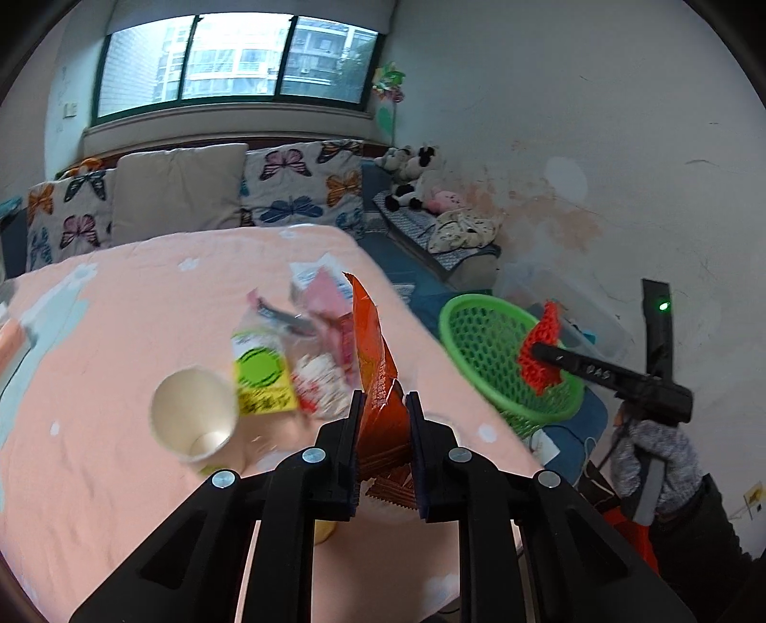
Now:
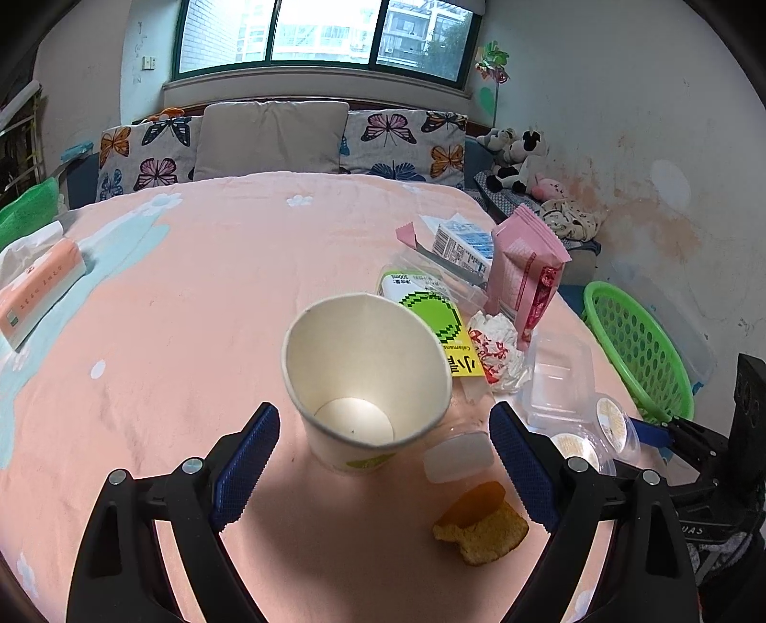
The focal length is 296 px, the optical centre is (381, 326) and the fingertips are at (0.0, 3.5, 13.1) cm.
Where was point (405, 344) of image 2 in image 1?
[223, 395]
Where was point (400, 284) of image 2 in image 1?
[241, 344]
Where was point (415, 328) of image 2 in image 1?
[223, 385]
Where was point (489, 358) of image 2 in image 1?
[306, 393]
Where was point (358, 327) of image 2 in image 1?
[199, 389]
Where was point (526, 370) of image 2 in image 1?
[344, 398]
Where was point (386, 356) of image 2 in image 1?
[218, 402]
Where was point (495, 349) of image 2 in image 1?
[309, 386]
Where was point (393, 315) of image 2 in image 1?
[213, 378]
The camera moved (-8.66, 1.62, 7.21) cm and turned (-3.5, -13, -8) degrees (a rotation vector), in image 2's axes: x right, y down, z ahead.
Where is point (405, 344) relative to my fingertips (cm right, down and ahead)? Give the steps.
Same point in image 1: (223, 395)
Lens distortion: too large to triangulate
Depth ≈ 14.1 cm
Right of the camera = (x - centre x) × depth / focal length = (405 - 381) × 14.1 / 296 = 1.1 cm
Down from the camera = (y - centre y) × depth / focal length = (344 - 326) × 14.1 / 296 = 0.9 cm
Offset = (right, down, depth) - fingertips = (1.1, 0.9, 14.1) - (0.0, 3.5, 13.1) = (1.1, -2.6, 1.0) cm
If I closed now, would that point be between the fingertips? no
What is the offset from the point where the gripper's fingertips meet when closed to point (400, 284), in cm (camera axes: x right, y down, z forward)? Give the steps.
Same point in image 1: (241, 344)
Lens distortion: too large to triangulate
Depth ≈ 21.5 cm
Right of the camera = (x - centre x) × depth / focal length = (400 - 381) × 21.5 / 296 = 1.4 cm
Down from the camera = (y - centre y) × depth / focal length = (284 - 326) × 21.5 / 296 = -3.1 cm
Offset = (right, down, depth) - fingertips = (1.4, -3.1, 21.5) - (0.0, 3.5, 13.1) = (1.4, -6.6, 8.4) cm
If I closed now, would that point be between the fingertips? no
